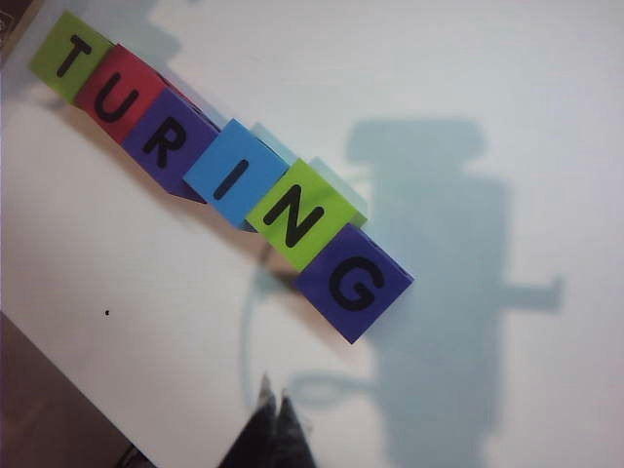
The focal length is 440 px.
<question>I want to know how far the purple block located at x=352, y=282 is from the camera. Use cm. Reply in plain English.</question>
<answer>The estimated depth of the purple block located at x=352, y=282 from the camera is 25.4 cm.</answer>
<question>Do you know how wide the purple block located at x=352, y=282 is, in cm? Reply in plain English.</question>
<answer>The breadth of the purple block located at x=352, y=282 is about 4.9 cm.</answer>
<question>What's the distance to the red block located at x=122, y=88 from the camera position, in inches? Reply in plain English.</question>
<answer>The distance from the camera to the red block located at x=122, y=88 is 11.7 in.</answer>
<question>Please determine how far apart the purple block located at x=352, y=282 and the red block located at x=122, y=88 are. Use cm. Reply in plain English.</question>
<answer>Taking depth into account, the purple block located at x=352, y=282 and the red block located at x=122, y=88 are 20.1 cm apart.</answer>
